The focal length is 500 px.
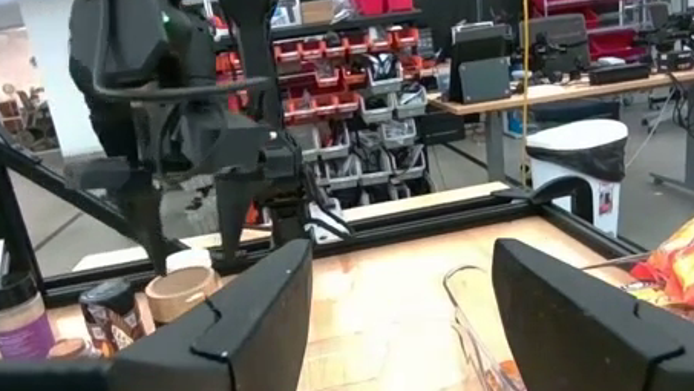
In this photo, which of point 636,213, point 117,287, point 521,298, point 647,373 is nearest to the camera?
point 647,373

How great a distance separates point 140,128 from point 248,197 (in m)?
0.112

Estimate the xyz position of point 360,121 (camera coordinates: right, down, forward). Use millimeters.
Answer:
(67, -358, 2399)

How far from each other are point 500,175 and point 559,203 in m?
2.132

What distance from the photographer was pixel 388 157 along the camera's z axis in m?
2.393

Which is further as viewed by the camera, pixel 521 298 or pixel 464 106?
pixel 464 106

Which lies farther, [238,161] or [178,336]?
[238,161]

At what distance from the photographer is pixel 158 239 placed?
40.2cm

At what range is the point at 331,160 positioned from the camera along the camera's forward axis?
2.448 m

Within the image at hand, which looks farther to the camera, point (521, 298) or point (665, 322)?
point (521, 298)

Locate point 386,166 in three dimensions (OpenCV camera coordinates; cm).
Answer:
(19.3, -14.3, 240.7)

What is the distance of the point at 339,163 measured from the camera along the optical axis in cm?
245.5

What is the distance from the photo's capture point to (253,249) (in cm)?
75.8

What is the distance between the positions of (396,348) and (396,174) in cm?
193.8

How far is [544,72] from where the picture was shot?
8.790 feet

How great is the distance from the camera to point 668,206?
270.1 centimetres

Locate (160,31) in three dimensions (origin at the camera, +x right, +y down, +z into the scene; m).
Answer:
(-0.117, -0.103, 0.307)

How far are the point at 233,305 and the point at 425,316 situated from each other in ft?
1.597

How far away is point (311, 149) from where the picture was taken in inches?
95.14

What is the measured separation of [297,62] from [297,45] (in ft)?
0.255

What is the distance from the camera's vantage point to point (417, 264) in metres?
0.659

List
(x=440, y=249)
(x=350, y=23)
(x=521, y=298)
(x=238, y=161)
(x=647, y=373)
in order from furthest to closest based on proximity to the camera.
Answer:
(x=350, y=23) → (x=440, y=249) → (x=238, y=161) → (x=521, y=298) → (x=647, y=373)

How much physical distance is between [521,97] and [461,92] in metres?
0.280
